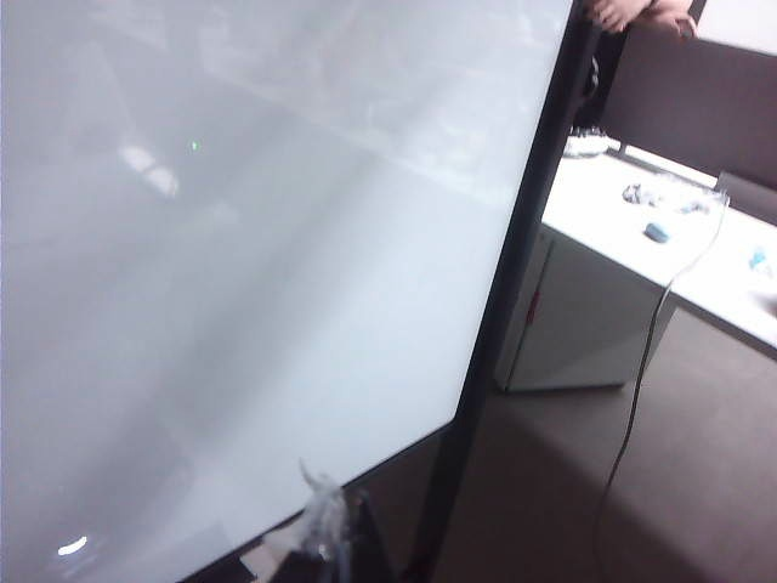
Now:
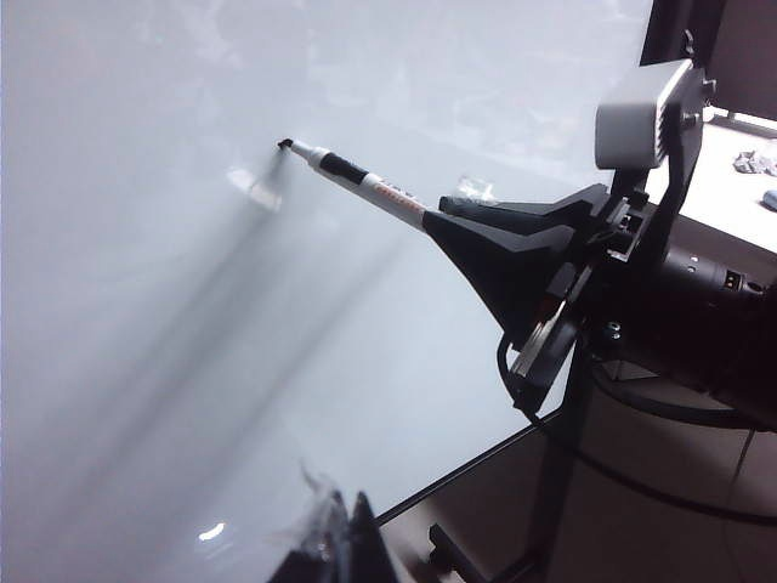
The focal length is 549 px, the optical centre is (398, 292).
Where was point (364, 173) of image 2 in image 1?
moved
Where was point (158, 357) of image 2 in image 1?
[17, 349]
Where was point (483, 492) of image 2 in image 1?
[375, 500]
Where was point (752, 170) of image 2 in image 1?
[637, 201]
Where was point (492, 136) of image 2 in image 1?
[405, 143]
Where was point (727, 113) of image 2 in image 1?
[620, 146]
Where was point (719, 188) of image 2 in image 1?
[610, 216]
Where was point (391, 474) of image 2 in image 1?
[280, 482]
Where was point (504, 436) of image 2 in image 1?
[399, 444]
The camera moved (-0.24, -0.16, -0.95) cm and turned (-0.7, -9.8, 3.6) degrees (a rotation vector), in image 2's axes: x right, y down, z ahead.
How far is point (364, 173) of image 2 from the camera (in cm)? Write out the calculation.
Match in image 1: it moved, so can't triangulate
Depth ~ 31.3 cm
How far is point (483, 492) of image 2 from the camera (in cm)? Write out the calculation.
Match in image 1: (375, 500)
Lens distortion: small
Without the rotation = (375, 500) rotated by (0.7, 9.8, -3.6) degrees = (482, 492)
Parallax in x = 482 - 483 = -1 px, too small to triangulate
Depth ~ 145.4 cm
